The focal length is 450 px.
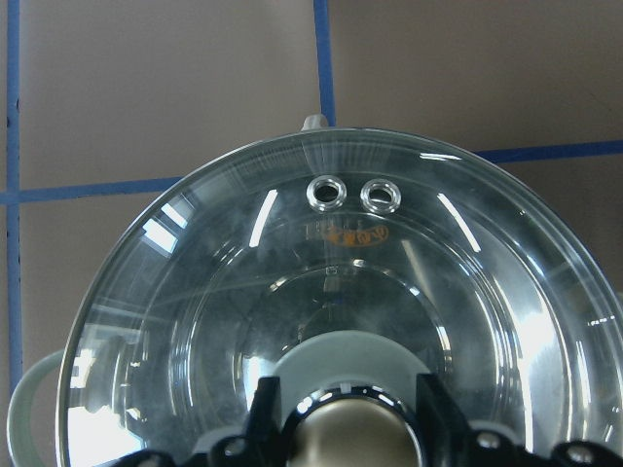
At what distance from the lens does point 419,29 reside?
0.340 meters

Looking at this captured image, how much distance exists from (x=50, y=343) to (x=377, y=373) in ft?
0.917

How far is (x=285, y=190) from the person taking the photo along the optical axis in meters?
0.223

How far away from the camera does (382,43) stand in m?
0.340

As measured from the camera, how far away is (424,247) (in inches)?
9.74

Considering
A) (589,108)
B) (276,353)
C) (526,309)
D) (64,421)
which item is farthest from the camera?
(589,108)

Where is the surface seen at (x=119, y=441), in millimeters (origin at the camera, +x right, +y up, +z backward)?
(-89, -95, -202)

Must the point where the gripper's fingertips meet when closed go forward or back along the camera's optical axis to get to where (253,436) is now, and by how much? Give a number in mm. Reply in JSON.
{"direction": "back", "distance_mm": 44}

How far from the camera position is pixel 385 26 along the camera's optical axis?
0.341m

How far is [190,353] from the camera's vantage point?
0.239 meters

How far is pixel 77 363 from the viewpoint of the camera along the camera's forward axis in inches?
7.63

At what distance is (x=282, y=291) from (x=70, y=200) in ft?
0.631

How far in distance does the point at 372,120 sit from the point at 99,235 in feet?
0.721

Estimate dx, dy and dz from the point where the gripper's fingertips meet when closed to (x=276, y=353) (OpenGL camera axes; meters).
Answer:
(-0.034, -0.010, -0.095)

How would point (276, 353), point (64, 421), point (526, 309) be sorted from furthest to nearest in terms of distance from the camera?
point (276, 353)
point (526, 309)
point (64, 421)

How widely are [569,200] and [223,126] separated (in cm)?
25.9

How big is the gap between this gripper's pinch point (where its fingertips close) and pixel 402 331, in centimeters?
11.0

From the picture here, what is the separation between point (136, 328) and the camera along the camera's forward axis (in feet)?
0.695

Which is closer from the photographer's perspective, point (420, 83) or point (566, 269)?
point (566, 269)

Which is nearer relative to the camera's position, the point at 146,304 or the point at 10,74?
the point at 146,304

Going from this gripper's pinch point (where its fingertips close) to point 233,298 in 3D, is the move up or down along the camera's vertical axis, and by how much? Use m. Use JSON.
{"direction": "up", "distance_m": 0.023}

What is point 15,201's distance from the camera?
13.32 inches

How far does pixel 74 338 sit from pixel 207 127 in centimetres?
19.2

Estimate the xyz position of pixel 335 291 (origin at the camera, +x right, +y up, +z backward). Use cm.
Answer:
(1.0, -3.5, -26.1)

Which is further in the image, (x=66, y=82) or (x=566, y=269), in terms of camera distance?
(x=66, y=82)

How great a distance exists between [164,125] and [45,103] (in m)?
0.097

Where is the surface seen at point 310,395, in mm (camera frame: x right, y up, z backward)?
(-2, -53, -144)
